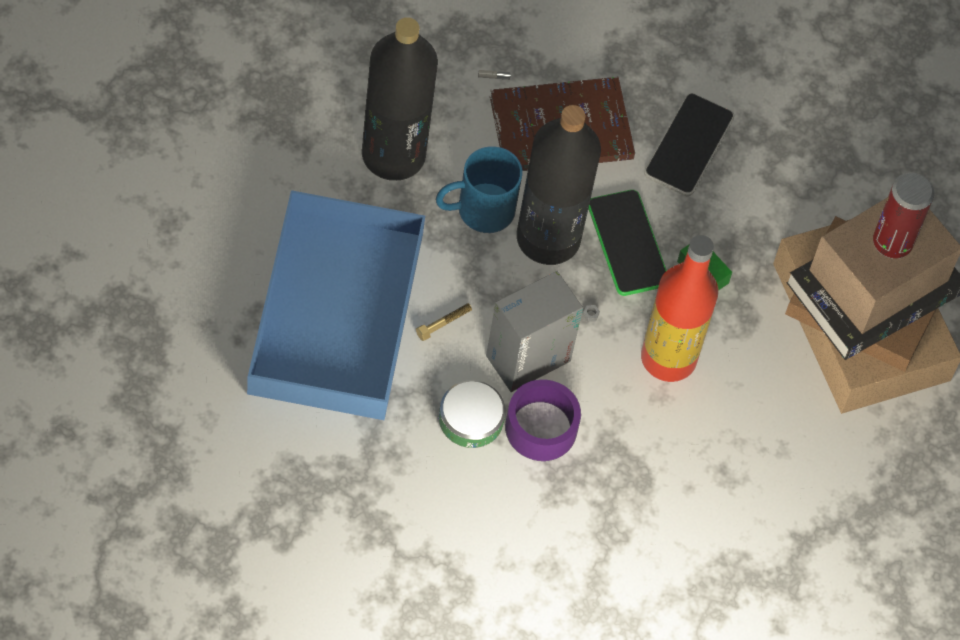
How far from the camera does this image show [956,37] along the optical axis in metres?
4.406

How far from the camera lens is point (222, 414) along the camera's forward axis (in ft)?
13.250

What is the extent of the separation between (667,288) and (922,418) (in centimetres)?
42.2

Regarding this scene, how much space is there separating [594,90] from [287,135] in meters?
0.428

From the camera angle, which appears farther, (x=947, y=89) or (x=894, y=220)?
(x=947, y=89)

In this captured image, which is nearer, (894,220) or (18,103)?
(894,220)

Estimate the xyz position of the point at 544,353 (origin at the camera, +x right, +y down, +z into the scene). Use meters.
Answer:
(0.083, 0.043, 4.038)

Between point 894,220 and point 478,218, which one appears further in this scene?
point 478,218

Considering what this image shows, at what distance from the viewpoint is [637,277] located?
4.174 metres

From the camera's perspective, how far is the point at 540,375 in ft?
13.435

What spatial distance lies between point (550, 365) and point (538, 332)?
5.06 inches

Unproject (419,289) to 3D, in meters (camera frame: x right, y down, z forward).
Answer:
(-0.080, -0.041, 4.148)

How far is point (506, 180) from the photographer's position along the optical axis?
420.3cm

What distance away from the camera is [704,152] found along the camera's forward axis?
14.022ft

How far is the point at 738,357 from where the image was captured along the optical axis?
4.139 meters

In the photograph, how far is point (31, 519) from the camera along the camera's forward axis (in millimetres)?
3948

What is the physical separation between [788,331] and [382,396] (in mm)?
554
